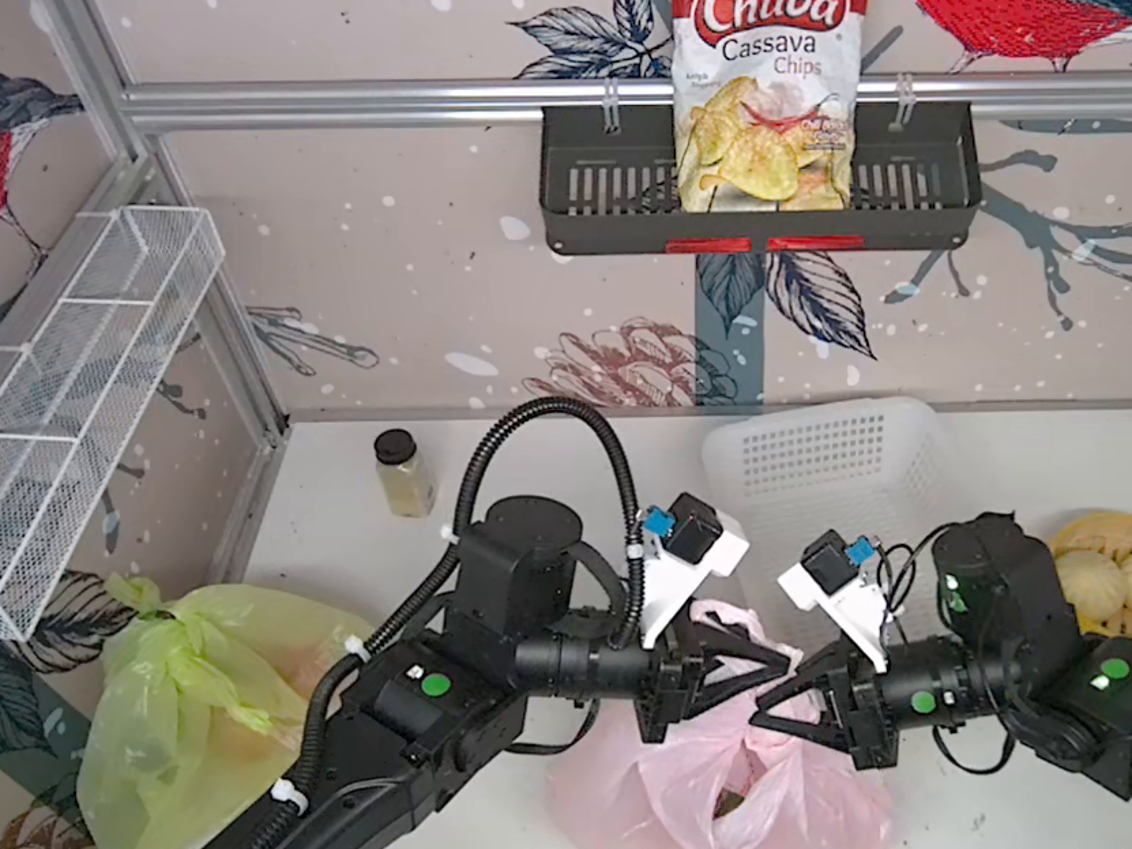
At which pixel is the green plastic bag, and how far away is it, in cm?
(199, 712), 81.7 cm
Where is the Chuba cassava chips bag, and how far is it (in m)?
(764, 15), 0.864 m
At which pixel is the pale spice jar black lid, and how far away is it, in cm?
(405, 487), 109.2 cm
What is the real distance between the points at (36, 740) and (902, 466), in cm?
87.7
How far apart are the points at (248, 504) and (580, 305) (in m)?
0.471
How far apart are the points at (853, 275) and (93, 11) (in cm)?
79.6
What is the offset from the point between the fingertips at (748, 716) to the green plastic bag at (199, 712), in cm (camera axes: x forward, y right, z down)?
11.5, -44.7, 2.2
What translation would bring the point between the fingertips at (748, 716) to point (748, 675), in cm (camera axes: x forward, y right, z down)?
-3.1, -0.2, -3.5
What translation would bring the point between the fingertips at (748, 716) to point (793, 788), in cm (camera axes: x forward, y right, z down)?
-2.6, 2.9, 4.4
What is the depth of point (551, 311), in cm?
118.0
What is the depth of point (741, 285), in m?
1.170
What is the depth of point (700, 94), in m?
0.884
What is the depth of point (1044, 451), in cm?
122.2
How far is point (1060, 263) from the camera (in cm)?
115.1
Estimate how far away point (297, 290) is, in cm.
114.3
